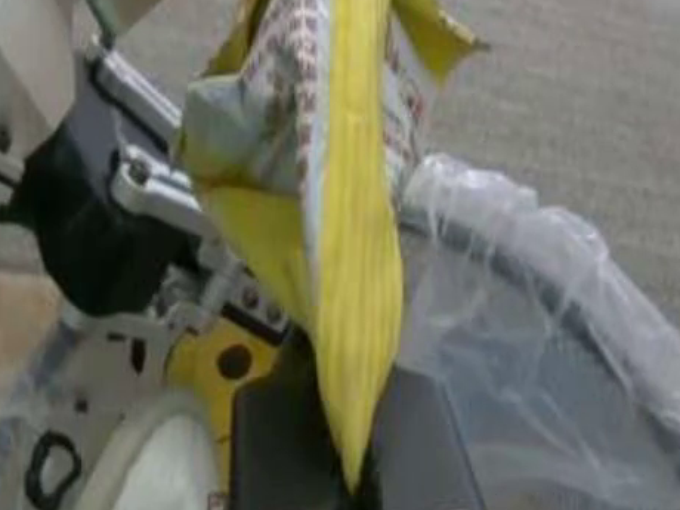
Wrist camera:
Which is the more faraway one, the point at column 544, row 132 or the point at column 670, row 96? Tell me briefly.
I think the point at column 670, row 96.
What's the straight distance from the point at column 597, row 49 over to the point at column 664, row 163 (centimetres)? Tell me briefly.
roughly 26.9 cm
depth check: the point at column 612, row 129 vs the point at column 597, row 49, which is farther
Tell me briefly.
I think the point at column 597, row 49.
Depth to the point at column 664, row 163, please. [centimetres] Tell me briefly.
Maybe 116.1 cm.
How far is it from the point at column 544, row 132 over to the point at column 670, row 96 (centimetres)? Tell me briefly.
It comes to 33.9 cm.
